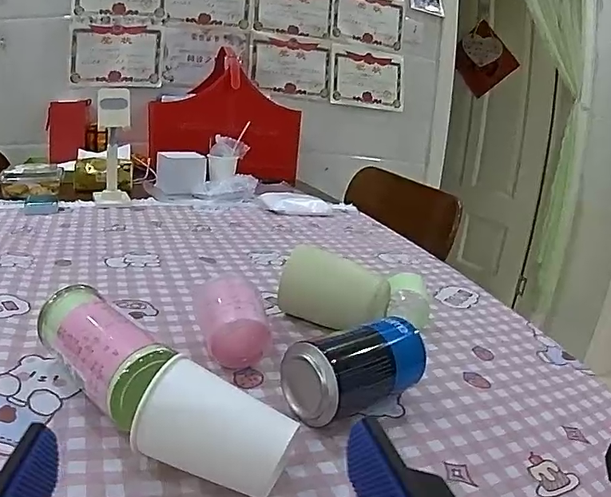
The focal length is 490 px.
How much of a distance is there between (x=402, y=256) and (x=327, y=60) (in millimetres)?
964

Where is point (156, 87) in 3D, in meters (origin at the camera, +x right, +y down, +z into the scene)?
(-0.427, -0.495, 1.386)

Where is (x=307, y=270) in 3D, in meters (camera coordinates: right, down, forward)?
(0.003, 0.022, 0.508)

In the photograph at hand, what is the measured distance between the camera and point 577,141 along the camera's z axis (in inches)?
82.98

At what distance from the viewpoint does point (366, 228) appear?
98.7 centimetres

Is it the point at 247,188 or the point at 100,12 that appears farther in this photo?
the point at 100,12

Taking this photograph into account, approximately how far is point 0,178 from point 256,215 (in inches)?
21.98

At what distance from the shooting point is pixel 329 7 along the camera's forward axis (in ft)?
4.947

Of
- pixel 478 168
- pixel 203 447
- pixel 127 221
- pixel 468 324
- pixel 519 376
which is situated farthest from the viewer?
pixel 478 168

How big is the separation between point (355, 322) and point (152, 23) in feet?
3.989

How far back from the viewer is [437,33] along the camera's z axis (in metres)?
1.680

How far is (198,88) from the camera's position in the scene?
138.2 centimetres

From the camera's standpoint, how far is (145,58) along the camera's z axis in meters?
1.346

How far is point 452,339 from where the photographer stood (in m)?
0.551

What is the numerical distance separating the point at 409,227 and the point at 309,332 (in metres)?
0.679

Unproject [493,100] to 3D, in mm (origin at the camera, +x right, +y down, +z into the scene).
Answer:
(1020, -787, 2410)

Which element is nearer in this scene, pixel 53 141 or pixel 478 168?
pixel 53 141

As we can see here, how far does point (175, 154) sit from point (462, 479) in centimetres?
96.4

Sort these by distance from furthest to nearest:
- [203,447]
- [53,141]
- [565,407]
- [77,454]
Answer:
[53,141], [565,407], [77,454], [203,447]

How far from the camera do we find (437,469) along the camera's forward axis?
332mm

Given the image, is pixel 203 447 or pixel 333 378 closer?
pixel 203 447

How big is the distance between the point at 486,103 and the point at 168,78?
1753mm

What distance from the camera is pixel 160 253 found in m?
0.689
